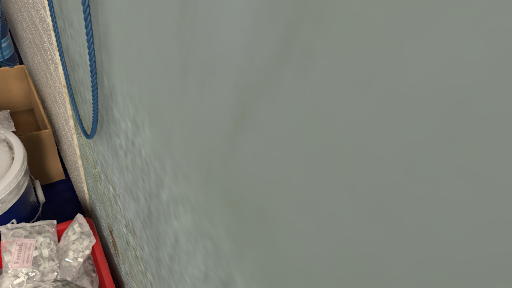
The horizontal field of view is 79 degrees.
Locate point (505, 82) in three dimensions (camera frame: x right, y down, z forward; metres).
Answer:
(0.057, -0.014, 0.071)

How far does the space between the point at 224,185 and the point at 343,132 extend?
0.104 metres

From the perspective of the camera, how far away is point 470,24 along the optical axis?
73 millimetres

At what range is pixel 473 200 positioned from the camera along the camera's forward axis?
0.274 ft

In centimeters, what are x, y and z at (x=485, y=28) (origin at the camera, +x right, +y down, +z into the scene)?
(5.3, -2.6, 7.1)

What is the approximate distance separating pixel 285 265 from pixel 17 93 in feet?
5.046

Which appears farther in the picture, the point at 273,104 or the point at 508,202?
the point at 273,104

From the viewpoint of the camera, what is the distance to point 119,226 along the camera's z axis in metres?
0.586

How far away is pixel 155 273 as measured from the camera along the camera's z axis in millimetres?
441

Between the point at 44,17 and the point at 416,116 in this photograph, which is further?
the point at 44,17

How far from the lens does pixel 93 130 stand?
431 mm

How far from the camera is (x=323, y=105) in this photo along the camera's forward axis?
0.115 m

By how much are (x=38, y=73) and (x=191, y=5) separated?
3.656 feet

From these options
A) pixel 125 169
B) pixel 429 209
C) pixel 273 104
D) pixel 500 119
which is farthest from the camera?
pixel 125 169

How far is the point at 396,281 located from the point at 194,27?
155mm

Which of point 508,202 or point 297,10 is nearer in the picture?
point 508,202

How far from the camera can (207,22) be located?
16.2 cm

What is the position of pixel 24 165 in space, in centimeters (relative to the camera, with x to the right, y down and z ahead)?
(-57.6, 5.3, 77.5)

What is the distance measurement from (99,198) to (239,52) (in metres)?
0.680

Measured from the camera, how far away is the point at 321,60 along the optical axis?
0.111m

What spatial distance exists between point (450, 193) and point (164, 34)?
186mm

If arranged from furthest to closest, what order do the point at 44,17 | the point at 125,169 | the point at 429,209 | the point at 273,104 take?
the point at 44,17 → the point at 125,169 → the point at 273,104 → the point at 429,209

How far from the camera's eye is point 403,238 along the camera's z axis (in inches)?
4.09
